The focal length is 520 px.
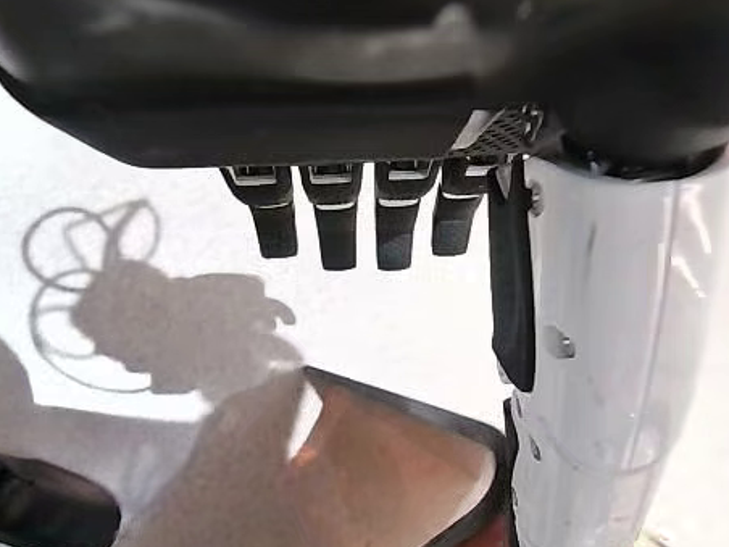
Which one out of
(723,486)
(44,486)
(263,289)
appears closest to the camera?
(44,486)

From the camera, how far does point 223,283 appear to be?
48.4 cm

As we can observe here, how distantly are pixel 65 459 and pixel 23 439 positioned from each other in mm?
33

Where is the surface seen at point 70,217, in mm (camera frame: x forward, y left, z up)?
(441, 248, 47)

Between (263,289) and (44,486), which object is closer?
(44,486)

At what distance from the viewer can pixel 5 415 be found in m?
0.391

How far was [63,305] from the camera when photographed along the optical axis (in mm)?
424

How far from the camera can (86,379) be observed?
1.371 ft

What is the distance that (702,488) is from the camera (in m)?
0.718

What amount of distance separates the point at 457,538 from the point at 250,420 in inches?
12.23

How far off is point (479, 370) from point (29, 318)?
441 mm

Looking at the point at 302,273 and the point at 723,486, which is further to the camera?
the point at 723,486

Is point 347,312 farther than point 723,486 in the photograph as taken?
No

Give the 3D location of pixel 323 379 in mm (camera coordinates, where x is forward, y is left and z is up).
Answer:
(500, 40, -104)

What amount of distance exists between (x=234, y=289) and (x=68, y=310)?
137 millimetres

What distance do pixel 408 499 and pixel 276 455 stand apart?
14.6cm

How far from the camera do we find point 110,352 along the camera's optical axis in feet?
1.411

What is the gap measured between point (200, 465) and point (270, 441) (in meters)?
0.063

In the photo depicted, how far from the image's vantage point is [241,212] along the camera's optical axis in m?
0.507

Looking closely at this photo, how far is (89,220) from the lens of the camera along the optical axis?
44.7cm

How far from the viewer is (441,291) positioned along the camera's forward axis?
0.587 m

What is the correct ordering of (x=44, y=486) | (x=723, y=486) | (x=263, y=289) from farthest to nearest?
1. (x=723, y=486)
2. (x=263, y=289)
3. (x=44, y=486)

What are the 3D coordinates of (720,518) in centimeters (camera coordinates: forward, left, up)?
(72.3, -51.1, -35.2)
